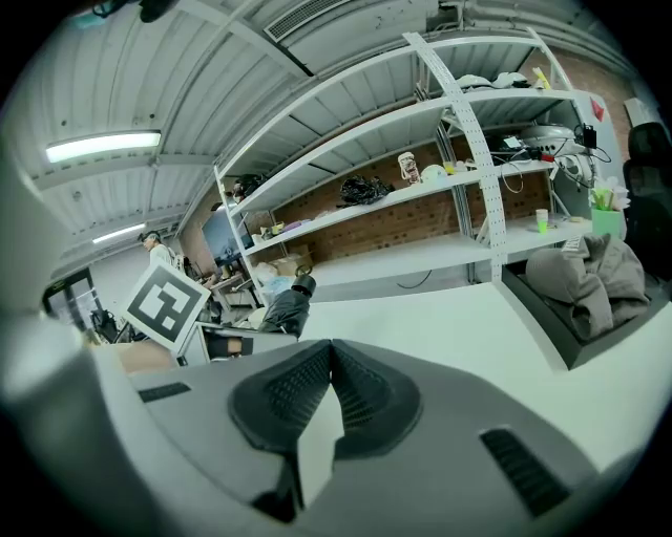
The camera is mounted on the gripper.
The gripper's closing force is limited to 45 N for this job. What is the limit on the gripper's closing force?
The closing force is limited to 45 N.

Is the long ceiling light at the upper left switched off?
No, it's lit.

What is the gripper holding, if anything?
Nothing that can be clearly seen.

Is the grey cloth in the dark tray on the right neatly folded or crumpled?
The grey cloth is crumpled in a loose heap.

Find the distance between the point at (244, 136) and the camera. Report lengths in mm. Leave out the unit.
1541

